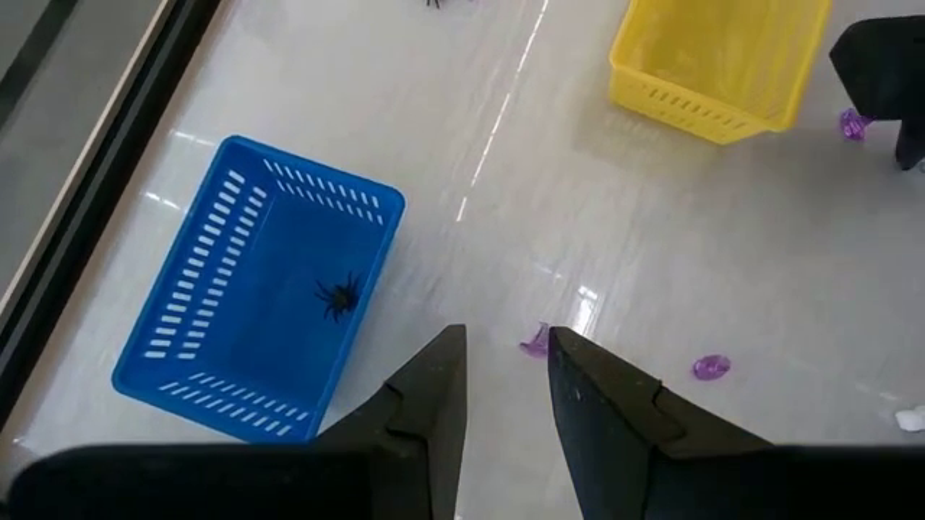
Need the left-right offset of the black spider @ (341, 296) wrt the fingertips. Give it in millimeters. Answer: 92 millimeters to the left or so.
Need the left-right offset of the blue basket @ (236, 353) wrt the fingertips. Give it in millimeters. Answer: 159 millimeters to the left or so.
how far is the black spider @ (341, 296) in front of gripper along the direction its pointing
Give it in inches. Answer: 7.2 inches along the approach axis.
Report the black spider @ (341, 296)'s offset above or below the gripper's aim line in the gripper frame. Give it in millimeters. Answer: It's 69 millimeters down.
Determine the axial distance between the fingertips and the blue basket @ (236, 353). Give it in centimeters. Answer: 16.6 centimeters along the approach axis.
